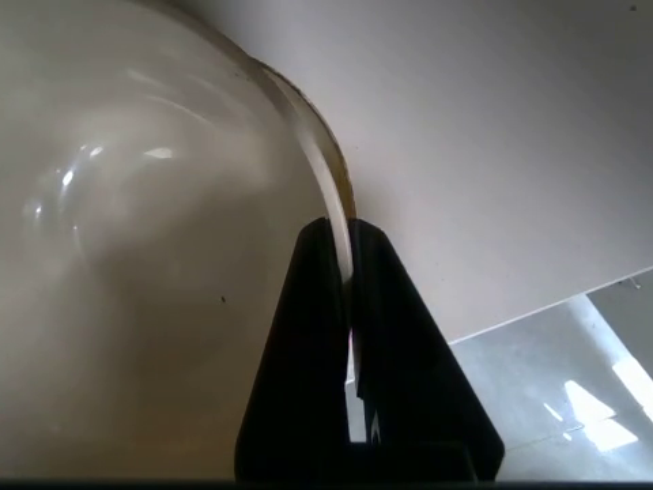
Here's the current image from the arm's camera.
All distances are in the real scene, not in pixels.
Operator: What is the direct line distance between pixel 533,460 and pixel 626,368?
Robot: ~16.2 cm
Operator: Depth to pixel 604,355, please.
Robot: ~55.9 cm
Operator: Tell me the distance between the camera and pixel 551,385.
Robot: ~57.0 cm
